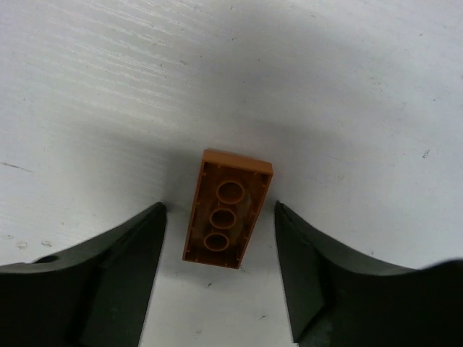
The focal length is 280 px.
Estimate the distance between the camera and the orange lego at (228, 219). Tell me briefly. About 0.14 m from the camera.
